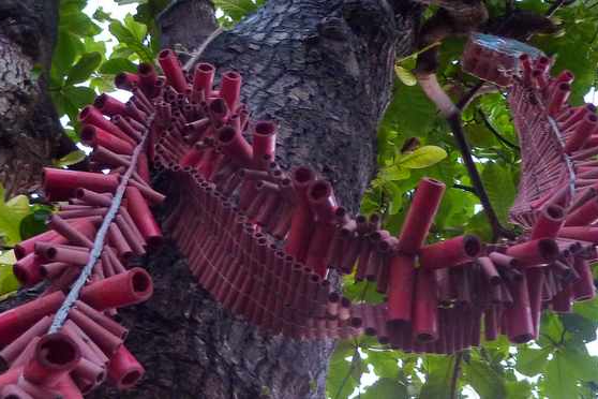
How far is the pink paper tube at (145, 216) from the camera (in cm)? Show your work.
Endpoints: (128, 186), (152, 238)
Physical size ≈ 5.1 cm
Size in pixels = √((152 - 128)² + (238 - 186)²) = 57 px
Focal length ≈ 810 px
Depth = focal length × physical size / size in pixels = 810 × 5.1 / 57 = 72.5 cm
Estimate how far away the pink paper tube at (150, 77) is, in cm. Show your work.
Endpoints: (146, 62), (151, 96)
Physical size ≈ 4.1 cm
Size in pixels = √((151 - 146)² + (96 - 62)²) = 34 px
Depth = focal length × physical size / size in pixels = 810 × 4.1 / 34 = 97.7 cm
